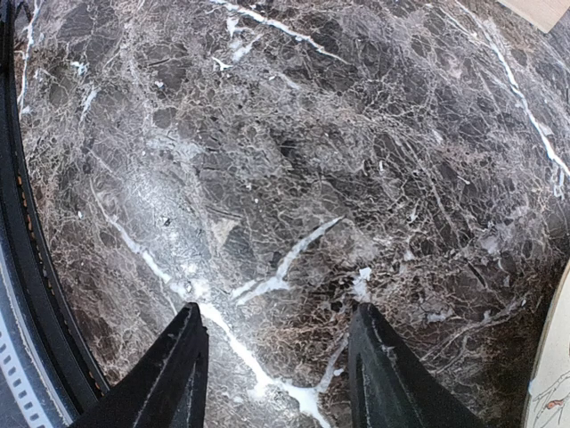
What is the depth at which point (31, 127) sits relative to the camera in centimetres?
20.4

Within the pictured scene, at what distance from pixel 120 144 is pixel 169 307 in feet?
0.365

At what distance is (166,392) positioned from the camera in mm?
51

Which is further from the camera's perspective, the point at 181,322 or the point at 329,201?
the point at 329,201

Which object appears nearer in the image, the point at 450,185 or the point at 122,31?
the point at 450,185

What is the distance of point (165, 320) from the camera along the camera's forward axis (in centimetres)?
16.1

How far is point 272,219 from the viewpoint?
16.1 centimetres

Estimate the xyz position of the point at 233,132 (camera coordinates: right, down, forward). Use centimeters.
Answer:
(-2.4, -4.8, 17.2)

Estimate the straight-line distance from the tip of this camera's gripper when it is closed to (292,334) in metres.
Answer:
0.077

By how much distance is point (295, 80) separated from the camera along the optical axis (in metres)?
0.172

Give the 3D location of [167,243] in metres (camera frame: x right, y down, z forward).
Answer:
(-0.062, 0.017, 0.167)

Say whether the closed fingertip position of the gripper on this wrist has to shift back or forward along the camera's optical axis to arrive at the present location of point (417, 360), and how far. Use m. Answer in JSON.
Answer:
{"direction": "back", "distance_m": 0.028}

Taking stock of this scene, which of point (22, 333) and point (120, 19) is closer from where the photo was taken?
point (22, 333)

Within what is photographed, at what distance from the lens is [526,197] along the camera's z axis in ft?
0.462

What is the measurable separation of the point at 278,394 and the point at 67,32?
1.175 ft

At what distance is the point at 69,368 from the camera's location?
0.542 feet

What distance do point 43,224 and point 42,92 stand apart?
0.422 feet

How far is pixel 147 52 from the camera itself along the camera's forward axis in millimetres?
194

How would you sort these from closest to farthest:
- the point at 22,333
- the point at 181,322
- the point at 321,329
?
the point at 181,322
the point at 321,329
the point at 22,333

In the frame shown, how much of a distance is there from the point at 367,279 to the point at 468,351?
0.074 meters

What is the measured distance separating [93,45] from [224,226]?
20.8cm

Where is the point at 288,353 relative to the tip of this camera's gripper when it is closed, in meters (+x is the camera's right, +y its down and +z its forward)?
(0.005, 0.043, 0.068)

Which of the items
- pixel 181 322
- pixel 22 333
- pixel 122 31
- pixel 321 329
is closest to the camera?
pixel 181 322

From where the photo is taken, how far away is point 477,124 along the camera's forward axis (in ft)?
0.498

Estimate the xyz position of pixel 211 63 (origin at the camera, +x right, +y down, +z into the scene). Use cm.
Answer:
(-4.3, -10.0, 18.2)

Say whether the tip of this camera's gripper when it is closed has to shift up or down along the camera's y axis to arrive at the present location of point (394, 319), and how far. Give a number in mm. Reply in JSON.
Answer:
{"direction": "down", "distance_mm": 24}

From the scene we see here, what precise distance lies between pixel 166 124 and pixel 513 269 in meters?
0.227
